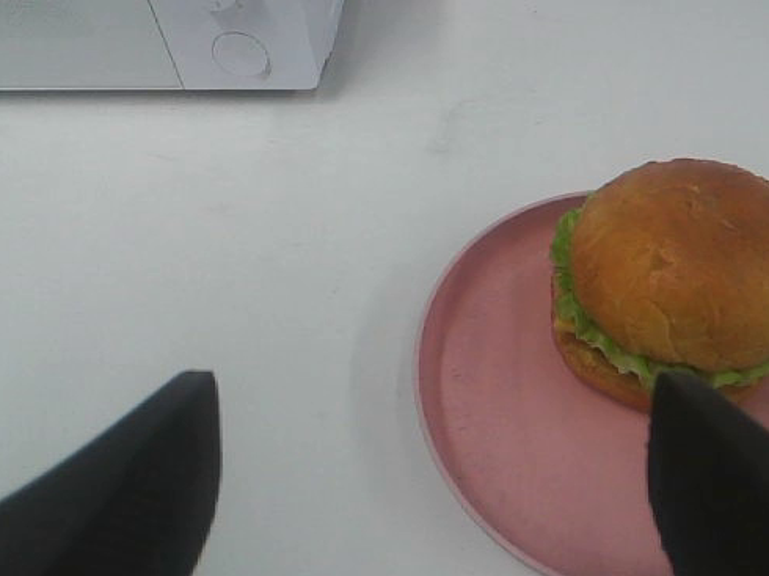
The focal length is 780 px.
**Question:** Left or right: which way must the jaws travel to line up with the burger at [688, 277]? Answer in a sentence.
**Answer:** In this image, the burger at [688, 277] sits on the gripper's right.

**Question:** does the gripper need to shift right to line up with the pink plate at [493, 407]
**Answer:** yep

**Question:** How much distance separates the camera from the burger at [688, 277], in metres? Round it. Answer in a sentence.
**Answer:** As far as I can tell, the burger at [688, 277] is 0.32 m from the camera.

